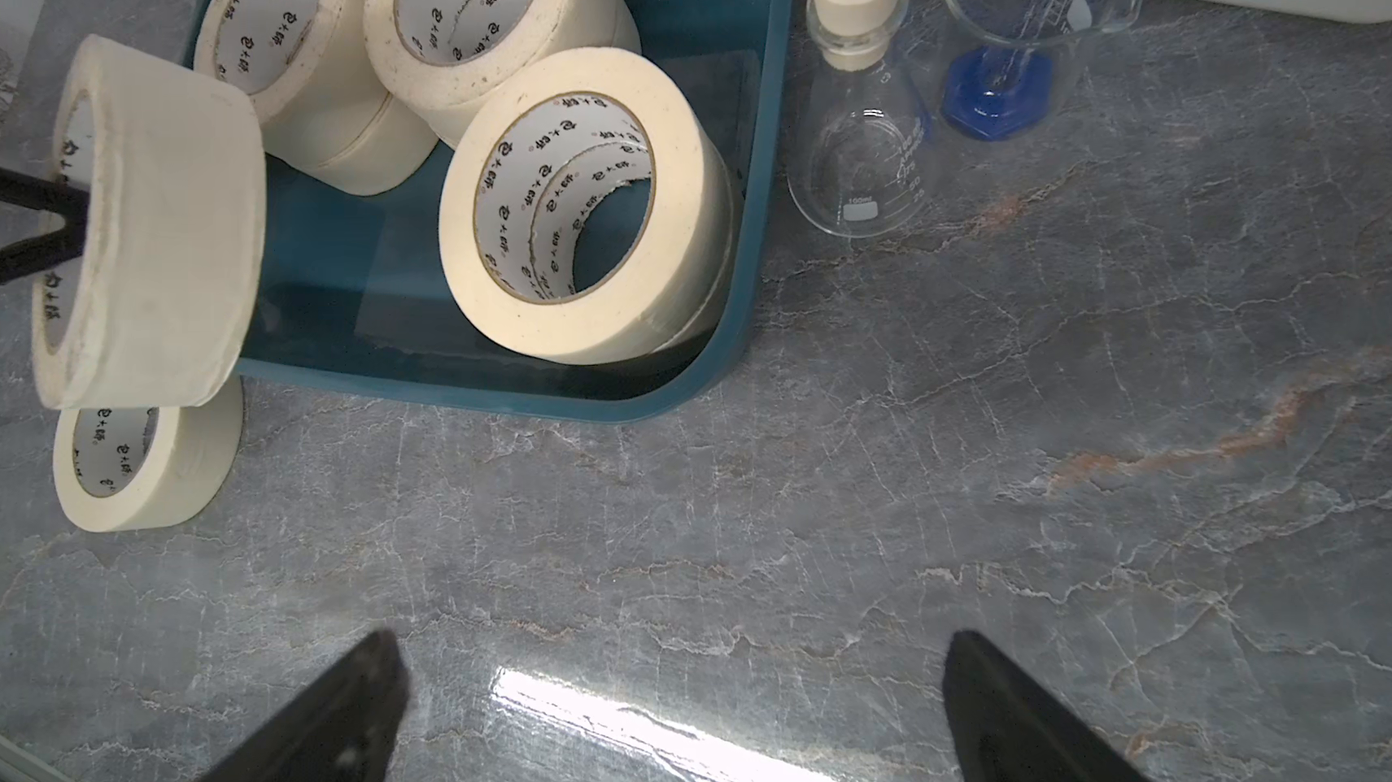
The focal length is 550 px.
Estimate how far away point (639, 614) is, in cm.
25.3
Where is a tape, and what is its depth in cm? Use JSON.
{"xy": [588, 123], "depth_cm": 23.7}
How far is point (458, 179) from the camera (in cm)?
23.2
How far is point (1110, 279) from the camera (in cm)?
21.5
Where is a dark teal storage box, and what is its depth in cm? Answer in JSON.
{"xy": [360, 326], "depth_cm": 33.7}
